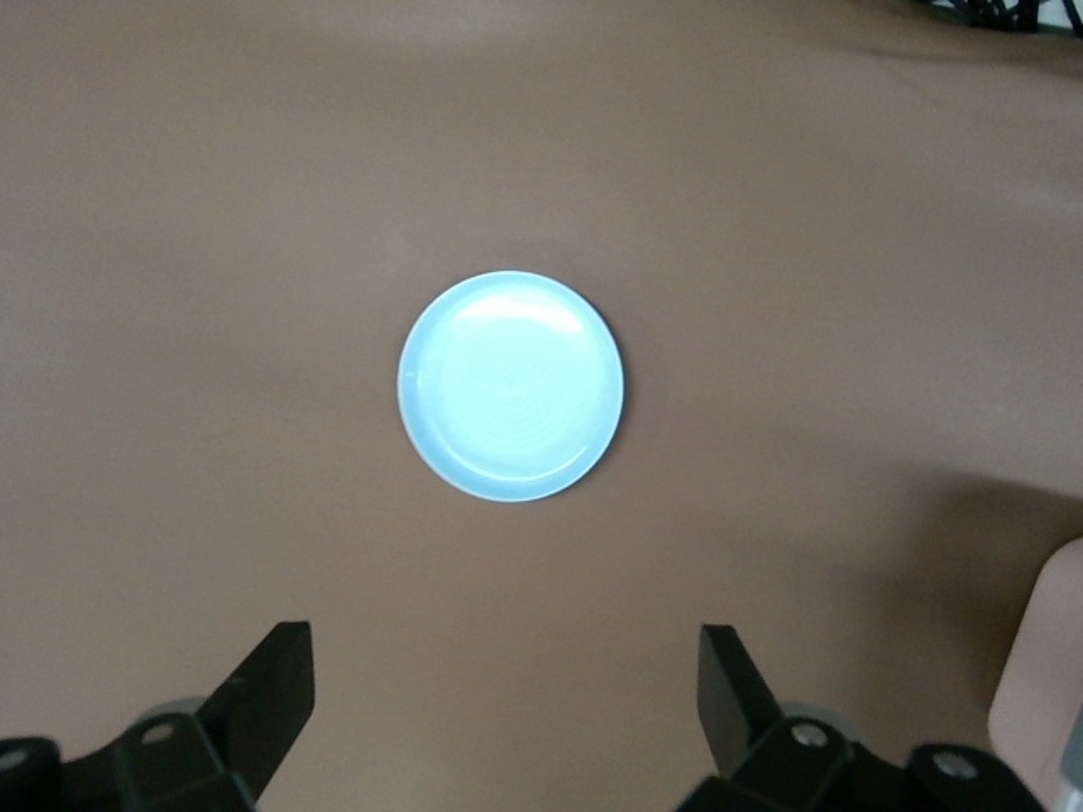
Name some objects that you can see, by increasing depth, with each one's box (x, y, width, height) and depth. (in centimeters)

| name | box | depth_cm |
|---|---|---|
| pink plastic object | [988, 540, 95, 269] | 42.9 |
| light blue plate | [398, 271, 226, 231] | 53.8 |

